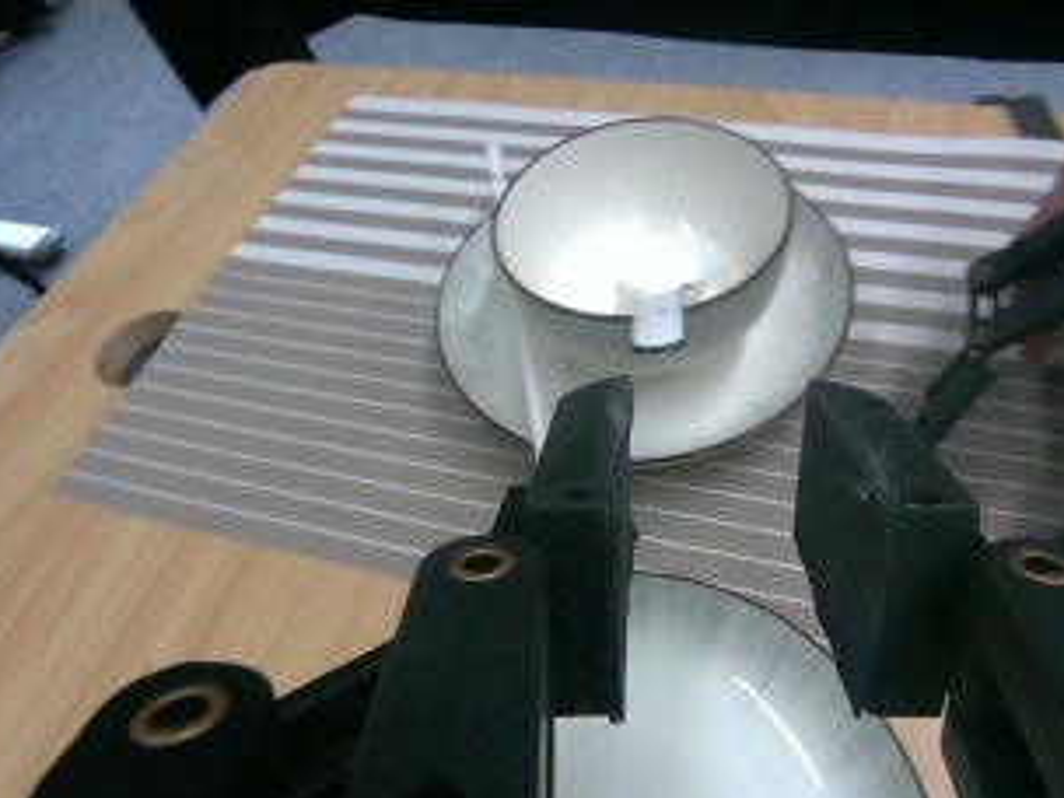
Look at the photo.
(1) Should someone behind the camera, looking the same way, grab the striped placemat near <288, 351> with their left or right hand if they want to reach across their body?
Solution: right
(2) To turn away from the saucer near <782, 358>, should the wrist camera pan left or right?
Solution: left
